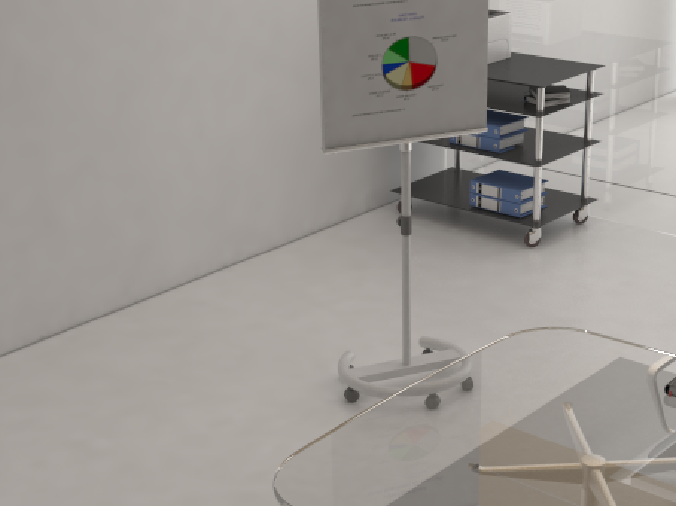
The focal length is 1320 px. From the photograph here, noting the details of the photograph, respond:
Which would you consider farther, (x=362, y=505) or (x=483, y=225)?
(x=483, y=225)

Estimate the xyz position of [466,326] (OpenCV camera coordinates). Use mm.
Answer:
(575, 330, 5885)

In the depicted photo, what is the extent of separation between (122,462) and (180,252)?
69.1 inches

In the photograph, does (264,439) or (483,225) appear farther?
(483,225)

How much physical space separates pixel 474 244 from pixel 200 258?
4.70 ft

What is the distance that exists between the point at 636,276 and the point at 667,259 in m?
0.29

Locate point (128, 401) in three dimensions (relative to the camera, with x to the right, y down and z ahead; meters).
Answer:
(-0.84, 0.60, 5.28)

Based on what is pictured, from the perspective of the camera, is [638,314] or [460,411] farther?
[638,314]

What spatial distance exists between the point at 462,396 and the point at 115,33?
287 cm

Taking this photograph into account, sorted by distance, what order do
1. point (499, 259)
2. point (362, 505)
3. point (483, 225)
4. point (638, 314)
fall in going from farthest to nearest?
point (483, 225)
point (499, 259)
point (638, 314)
point (362, 505)

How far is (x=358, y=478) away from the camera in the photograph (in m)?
3.25

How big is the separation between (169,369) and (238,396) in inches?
16.2

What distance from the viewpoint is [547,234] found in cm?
698

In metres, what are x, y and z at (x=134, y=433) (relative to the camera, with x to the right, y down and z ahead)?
(-0.78, 0.69, 5.02)

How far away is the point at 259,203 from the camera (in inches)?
265

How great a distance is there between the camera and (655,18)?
262 inches

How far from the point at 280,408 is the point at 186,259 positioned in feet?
4.81

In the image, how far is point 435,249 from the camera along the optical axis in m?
6.82

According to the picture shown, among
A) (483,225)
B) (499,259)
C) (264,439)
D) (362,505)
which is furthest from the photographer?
(483,225)

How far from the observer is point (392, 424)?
3.51 meters

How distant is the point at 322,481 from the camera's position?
3.24 metres

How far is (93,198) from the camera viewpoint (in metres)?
5.91

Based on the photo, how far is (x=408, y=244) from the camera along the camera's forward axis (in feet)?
16.7
